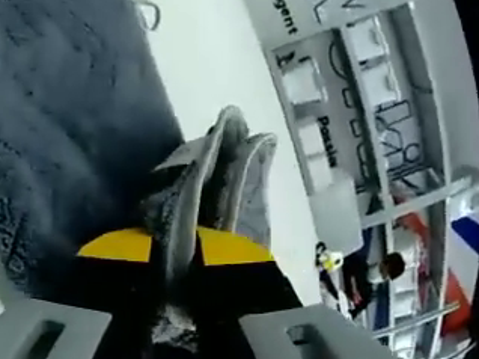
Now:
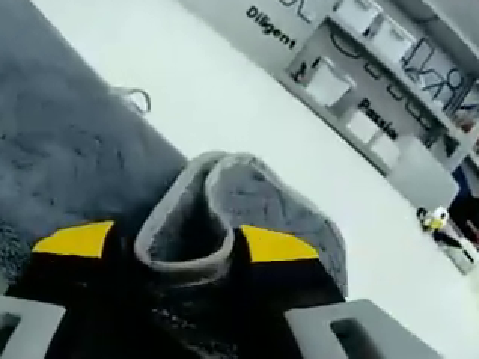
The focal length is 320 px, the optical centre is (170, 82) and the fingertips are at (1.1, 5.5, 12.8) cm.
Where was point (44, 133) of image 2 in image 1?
[51, 11]
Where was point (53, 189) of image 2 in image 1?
[35, 77]
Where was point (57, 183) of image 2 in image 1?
[42, 71]
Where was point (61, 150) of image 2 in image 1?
[59, 35]
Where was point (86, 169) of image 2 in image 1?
[76, 68]
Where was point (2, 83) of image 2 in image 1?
out of view
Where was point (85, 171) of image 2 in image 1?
[74, 69]
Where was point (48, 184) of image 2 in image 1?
[32, 69]
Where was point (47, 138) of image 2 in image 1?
[52, 17]
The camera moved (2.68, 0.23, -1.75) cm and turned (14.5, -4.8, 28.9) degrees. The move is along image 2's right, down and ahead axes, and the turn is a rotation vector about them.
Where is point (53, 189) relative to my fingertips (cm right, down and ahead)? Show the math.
In image 1: (35, 77)
Lens distortion: too large to triangulate
Estimated depth ≈ 13.3 cm
Right of the camera ≈ -5.3 cm
Down from the camera ≈ 4.8 cm
From the fingertips = (right, down, depth) - fingertips = (-5.3, 4.8, 13.3) - (1.1, 5.5, 12.8) = (-6.4, -0.7, 0.5) cm
If I closed now, would that point be between the fingertips? no
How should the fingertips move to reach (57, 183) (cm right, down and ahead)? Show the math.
In image 1: (42, 71)
Lens distortion: too large to triangulate
Estimated depth ≈ 13.7 cm
Right of the camera ≈ -5.2 cm
Down from the camera ≈ 4.7 cm
From the fingertips = (right, down, depth) - fingertips = (-5.2, 4.7, 13.7) - (1.1, 5.5, 12.8) = (-6.3, -0.8, 0.9) cm
If I closed now, would that point be between the fingertips? no
